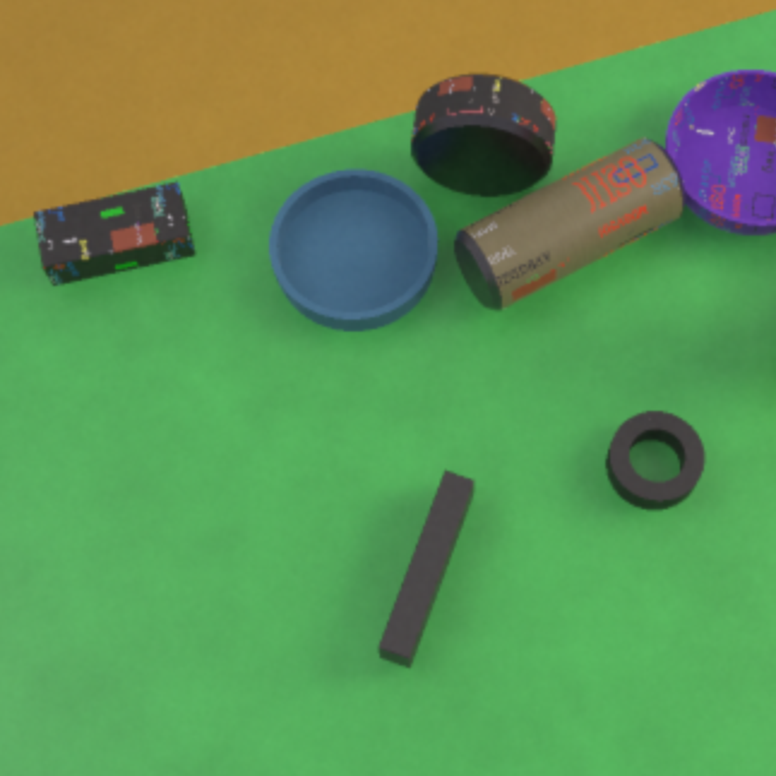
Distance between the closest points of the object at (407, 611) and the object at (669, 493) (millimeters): 78mm
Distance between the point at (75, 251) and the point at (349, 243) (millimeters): 164mm
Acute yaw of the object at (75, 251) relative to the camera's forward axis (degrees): 82°
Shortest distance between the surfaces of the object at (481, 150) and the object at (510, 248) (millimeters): 7mm
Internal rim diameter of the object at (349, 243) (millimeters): 92mm
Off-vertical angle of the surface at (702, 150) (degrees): 90°
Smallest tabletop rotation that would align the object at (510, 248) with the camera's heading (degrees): 66°
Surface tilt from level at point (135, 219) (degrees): 0°
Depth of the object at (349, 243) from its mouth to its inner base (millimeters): 15mm
